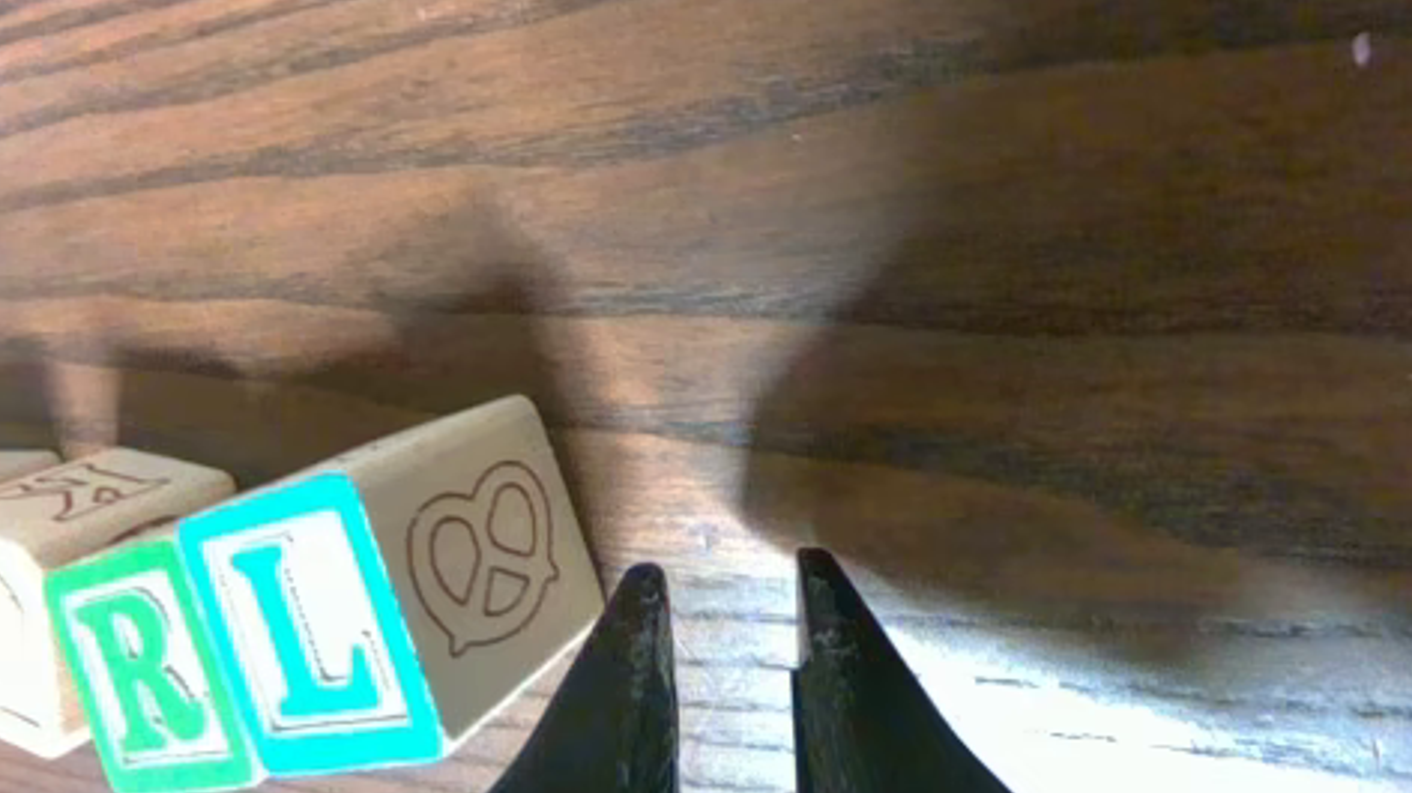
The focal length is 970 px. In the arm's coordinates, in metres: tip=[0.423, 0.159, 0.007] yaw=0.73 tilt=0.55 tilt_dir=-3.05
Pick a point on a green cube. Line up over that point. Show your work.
Green cube: at (130, 629)
Where the gripper would land: (765, 581)
Offset right in the picture ≈ -0.068 m
Offset up in the picture ≈ -0.009 m
Picture right, in the arm's axes = (cos(yaw), sin(yaw)) = (cos(0.73), sin(0.73)) = (0.745, 0.667)
Picture up, in the arm's axes = (-sin(yaw), cos(yaw)) = (-0.667, 0.745)
Move = offset right * picture right + offset up * picture up = -0.068 * (0.745, 0.667) + (-0.009) * (-0.667, 0.745) = (-0.045, -0.052) m
New position = tip + move = (0.423, 0.159) + (-0.045, -0.052) = (0.378, 0.107) m
Length of the move = sqrt((-0.045)^2 + (-0.052)^2) = 0.069 m
Lined up already (within 0.02 m)? 0.069 >= 0.02, so no
